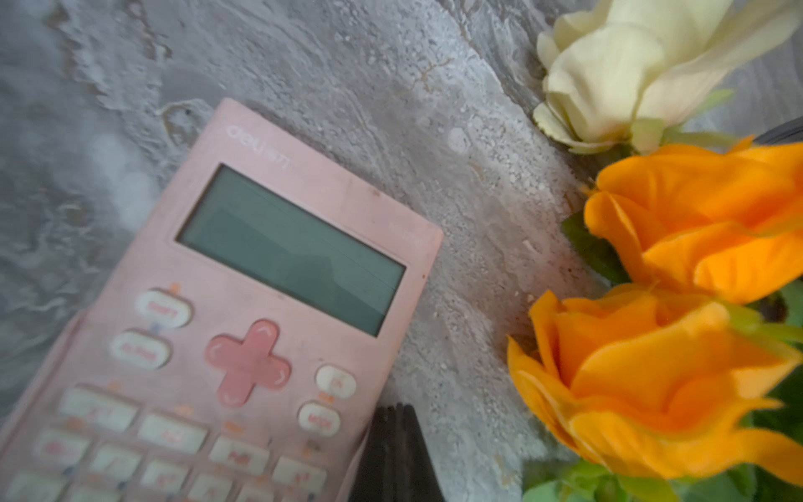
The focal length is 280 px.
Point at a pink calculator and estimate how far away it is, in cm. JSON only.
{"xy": [243, 304], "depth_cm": 7.6}
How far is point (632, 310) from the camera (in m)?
0.09
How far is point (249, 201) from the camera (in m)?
0.08
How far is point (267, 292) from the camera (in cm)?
7.8
